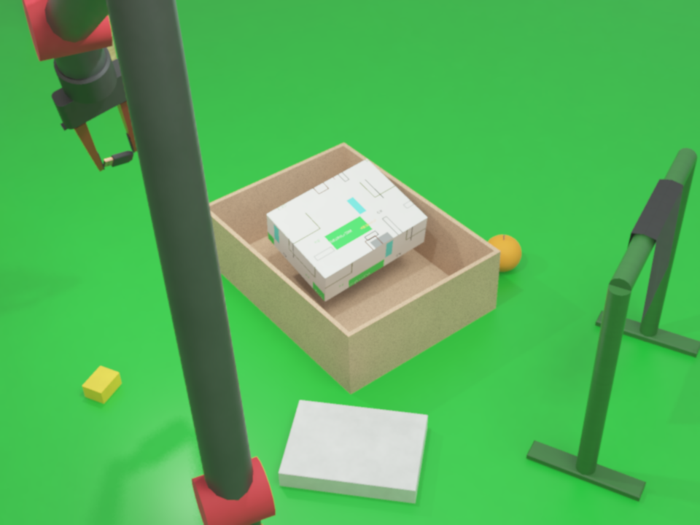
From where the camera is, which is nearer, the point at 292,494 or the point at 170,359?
the point at 292,494

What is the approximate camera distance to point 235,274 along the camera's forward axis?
1.71 meters

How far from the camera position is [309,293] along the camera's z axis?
67.11 inches

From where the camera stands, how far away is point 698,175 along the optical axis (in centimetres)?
193.8

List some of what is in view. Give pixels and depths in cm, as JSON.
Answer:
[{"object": "block", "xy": [101, 384], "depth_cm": 152.9}, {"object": "box", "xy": [354, 451], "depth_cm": 141.2}]

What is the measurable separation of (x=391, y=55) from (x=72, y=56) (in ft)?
4.19

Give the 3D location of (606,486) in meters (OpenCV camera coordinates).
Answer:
(0.346, 0.303, 1.381)

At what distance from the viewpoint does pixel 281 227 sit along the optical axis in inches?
63.60

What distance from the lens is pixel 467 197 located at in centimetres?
190.2

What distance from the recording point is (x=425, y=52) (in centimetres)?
233.3

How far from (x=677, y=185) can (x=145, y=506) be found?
0.82 meters

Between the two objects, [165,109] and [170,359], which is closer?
[165,109]

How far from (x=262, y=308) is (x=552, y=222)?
554mm

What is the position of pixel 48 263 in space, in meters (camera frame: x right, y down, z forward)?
(-0.527, 0.002, 1.788)

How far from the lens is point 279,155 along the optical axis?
202.6cm

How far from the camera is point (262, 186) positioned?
1.76 meters

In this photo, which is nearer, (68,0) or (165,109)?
(165,109)

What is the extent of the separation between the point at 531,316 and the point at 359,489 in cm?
44.8
